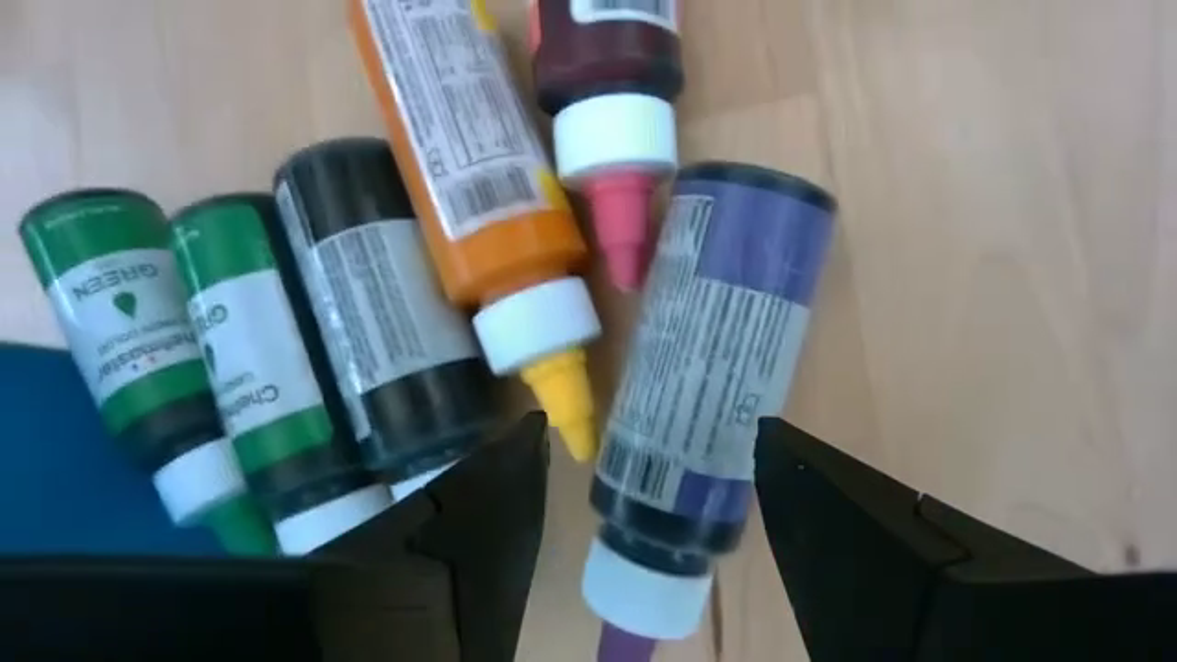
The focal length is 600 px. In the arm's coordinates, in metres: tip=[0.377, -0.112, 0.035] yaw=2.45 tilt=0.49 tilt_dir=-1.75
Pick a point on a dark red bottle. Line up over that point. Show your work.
Dark red bottle: pixel (607, 48)
Spot straight below the gripper: (657, 436)
Error right in the image ≈ -0.009 m
Error up in the image ≈ 0.080 m
Image right, in the arm's axes = (cos(yaw), sin(yaw)) = (cos(2.45), sin(2.45)) = (-0.770, 0.638)
Image up, in the arm's axes = (-sin(yaw), cos(yaw)) = (-0.638, -0.770)
Move = error right * image right + error up * image up = -0.009 * (-0.770, 0.638) + 0.080 * (-0.638, -0.770) = (-0.044, -0.067) m
Goal = tip + move = (0.377, -0.112) + (-0.044, -0.067) = (0.333, -0.179) m
Length of the move = sqrt((-0.044)^2 + (-0.067)^2) = 0.080 m
Lined up already (within 0.02 m)? 0.080 >= 0.02, so no
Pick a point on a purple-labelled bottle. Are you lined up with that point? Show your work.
Purple-labelled bottle: pixel (749, 217)
Spot straight below the gripper: (657, 436)
Error right in the image ≈ 0.018 m
Error up in the image ≈ 0.041 m
Image right, in the arm's axes = (cos(yaw), sin(yaw)) = (cos(2.45), sin(2.45)) = (-0.770, 0.638)
Image up, in the arm's axes = (-sin(yaw), cos(yaw)) = (-0.638, -0.770)
Move = error right * image right + error up * image up = 0.018 * (-0.770, 0.638) + 0.041 * (-0.638, -0.770) = (-0.040, -0.020) m
Goal = tip + move = (0.377, -0.112) + (-0.040, -0.020) = (0.337, -0.132) m
Length of the move = sqrt((-0.040)^2 + (-0.020)^2) = 0.045 m
Lined up (within 0.02 m)? 0.045 >= 0.02, so no
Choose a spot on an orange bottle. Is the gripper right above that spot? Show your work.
Orange bottle: pixel (504, 239)
Spot straight below the gripper: (657, 436)
Error right in the image ≈ -0.033 m
Error up in the image ≈ 0.041 m
Image right, in the arm's axes = (cos(yaw), sin(yaw)) = (cos(2.45), sin(2.45)) = (-0.770, 0.638)
Image up, in the arm's axes = (-sin(yaw), cos(yaw)) = (-0.638, -0.770)
Move = error right * image right + error up * image up = -0.033 * (-0.770, 0.638) + 0.041 * (-0.638, -0.770) = (-0.001, -0.053) m
Goal = tip + move = (0.377, -0.112) + (-0.001, -0.053) = (0.376, -0.165) m
Length of the move = sqrt((-0.001)^2 + (-0.053)^2) = 0.053 m
Lined up (within 0.02 m)? 0.053 >= 0.02, so no
